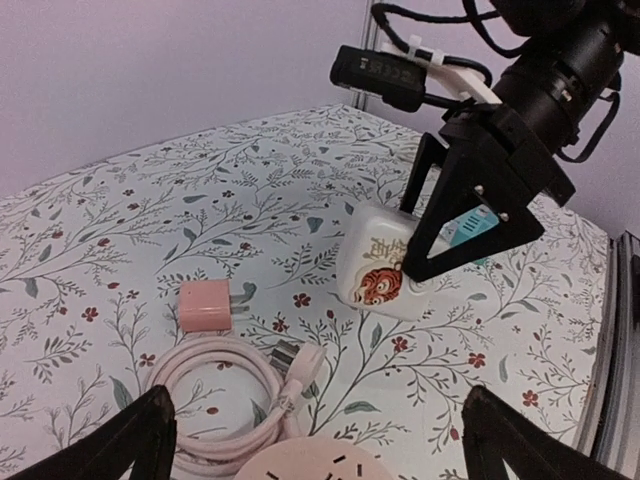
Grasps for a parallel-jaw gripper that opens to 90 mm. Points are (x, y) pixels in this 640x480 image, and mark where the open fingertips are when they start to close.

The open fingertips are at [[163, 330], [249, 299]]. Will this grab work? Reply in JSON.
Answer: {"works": true}

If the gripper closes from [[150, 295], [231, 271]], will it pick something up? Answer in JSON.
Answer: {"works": false, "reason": "misses"}

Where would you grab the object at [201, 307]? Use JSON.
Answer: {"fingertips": [[170, 314], [243, 310]]}

